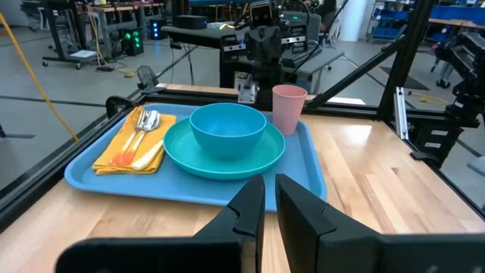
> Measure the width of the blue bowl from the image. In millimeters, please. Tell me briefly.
Just about 127 millimeters.
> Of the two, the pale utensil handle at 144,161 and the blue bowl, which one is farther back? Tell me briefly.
The blue bowl is deeper.
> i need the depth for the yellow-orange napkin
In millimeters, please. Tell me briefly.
Depth: 435 millimeters.
